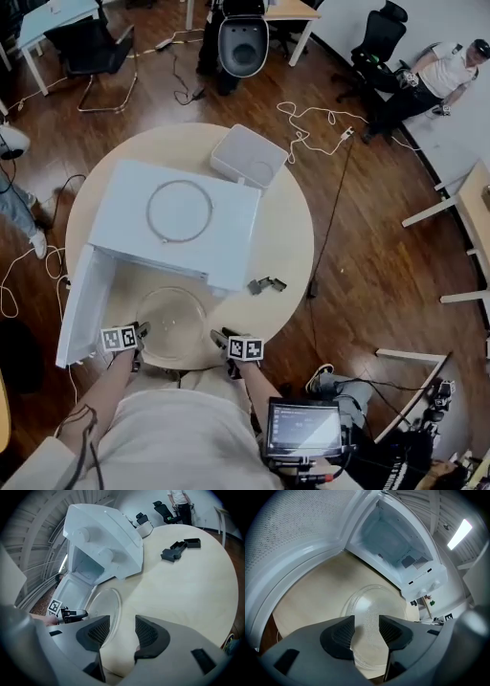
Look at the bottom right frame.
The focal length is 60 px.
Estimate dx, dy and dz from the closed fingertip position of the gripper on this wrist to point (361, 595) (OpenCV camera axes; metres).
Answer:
(-0.025, -0.033, 0.049)

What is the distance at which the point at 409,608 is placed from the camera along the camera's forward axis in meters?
0.294

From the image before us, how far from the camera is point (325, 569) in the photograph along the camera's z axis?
0.430 ft

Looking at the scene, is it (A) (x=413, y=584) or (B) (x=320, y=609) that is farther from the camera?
(A) (x=413, y=584)

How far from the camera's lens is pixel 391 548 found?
36.1cm

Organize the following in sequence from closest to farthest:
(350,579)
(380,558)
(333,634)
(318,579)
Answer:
(333,634) < (318,579) < (350,579) < (380,558)

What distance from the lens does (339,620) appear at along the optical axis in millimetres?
71

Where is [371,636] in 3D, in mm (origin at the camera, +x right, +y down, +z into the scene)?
(9, 115, 114)

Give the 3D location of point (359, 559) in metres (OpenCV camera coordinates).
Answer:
(-0.039, -0.129, 0.243)

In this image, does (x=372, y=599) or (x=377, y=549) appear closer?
(x=372, y=599)

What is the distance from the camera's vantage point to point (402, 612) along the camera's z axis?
0.742 feet

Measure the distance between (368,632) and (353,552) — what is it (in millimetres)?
261

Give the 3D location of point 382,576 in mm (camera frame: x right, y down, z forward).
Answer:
(76, -63, 290)

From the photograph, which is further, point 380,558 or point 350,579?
point 380,558

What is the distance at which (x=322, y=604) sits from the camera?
0.094 metres

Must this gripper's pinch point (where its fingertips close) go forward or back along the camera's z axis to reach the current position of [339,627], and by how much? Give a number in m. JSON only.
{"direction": "back", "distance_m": 0.053}

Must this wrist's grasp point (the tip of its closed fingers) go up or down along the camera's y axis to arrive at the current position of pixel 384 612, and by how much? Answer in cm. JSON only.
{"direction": "down", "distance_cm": 2.5}

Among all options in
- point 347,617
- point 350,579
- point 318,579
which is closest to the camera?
point 347,617

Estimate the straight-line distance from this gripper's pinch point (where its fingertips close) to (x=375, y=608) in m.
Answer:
0.054

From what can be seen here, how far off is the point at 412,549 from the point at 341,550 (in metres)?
0.425

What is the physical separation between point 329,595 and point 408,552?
19.62 inches

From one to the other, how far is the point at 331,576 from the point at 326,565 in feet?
0.129

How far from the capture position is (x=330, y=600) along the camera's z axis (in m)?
0.108

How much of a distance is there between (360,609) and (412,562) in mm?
340

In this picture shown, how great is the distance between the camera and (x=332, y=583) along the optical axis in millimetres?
128

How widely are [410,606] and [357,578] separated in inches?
14.85

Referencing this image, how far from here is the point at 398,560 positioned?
39.1 cm
